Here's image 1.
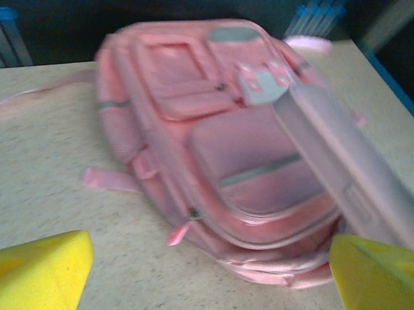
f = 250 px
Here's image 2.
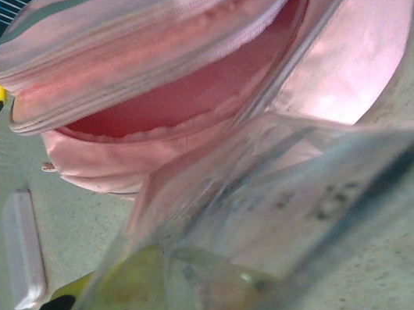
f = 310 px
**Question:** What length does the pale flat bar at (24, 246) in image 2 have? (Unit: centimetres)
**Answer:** 20.6

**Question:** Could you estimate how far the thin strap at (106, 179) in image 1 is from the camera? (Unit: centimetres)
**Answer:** 33.8

